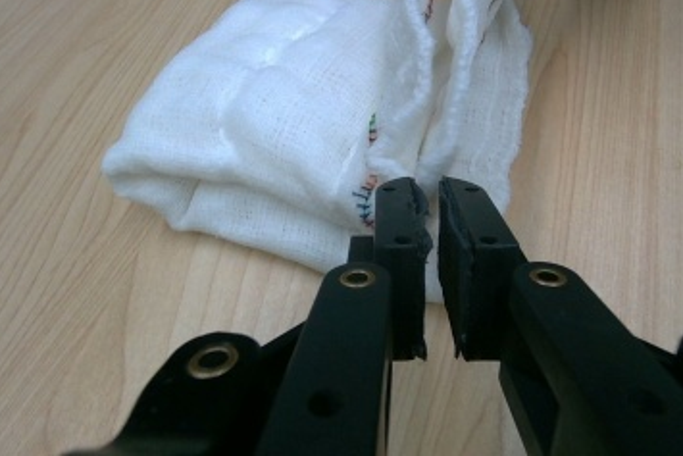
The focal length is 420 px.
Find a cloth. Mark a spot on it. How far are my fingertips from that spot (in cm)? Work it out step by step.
Where the fingertips would meet: pixel (416, 207), depth ≈ 10.8 cm
Cloth: pixel (337, 93), depth ≈ 13.7 cm
Forward = object depth - fingertip depth = 13.7 - 10.8 = 2.9 cm
Right of the fingertips ≈ -2.5 cm
Down from the fingertips ≈ -3.9 cm
Straight-line distance = √(forward² + right² + down²) = √(2.9² + (-2.5)² + (-3.9)²) = 5.5 cm
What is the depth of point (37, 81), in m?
0.208
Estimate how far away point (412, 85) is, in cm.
11.5
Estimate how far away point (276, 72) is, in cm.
13.9
